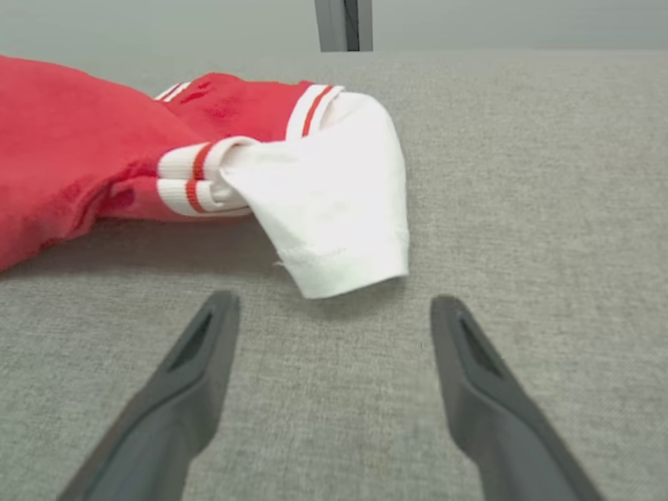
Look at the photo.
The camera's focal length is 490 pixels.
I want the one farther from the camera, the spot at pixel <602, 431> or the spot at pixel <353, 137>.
The spot at pixel <353, 137>.
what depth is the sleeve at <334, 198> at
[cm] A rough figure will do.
16 centimeters.
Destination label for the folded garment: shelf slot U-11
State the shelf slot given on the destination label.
The shelf slot is U-11.
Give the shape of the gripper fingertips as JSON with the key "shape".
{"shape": "rounded"}
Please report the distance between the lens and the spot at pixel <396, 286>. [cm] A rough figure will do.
17 centimeters.
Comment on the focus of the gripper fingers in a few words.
Blurry, out of focus
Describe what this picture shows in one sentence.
A red garment with striped trim and a white fabric end lies on a gray textured surface, with two dark gripper fingers in the foreground.
